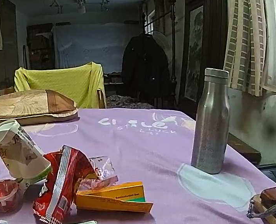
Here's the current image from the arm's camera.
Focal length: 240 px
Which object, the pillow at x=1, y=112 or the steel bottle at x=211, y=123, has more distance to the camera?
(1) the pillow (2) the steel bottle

(1)

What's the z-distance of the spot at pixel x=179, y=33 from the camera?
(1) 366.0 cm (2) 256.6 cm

(2)

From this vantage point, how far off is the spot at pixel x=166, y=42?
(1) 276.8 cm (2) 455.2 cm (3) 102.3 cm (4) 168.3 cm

(1)

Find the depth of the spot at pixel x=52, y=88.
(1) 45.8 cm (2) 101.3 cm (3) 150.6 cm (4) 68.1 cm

(3)

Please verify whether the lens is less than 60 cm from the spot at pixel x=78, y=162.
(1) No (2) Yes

(2)

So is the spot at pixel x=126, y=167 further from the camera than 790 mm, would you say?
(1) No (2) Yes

(1)

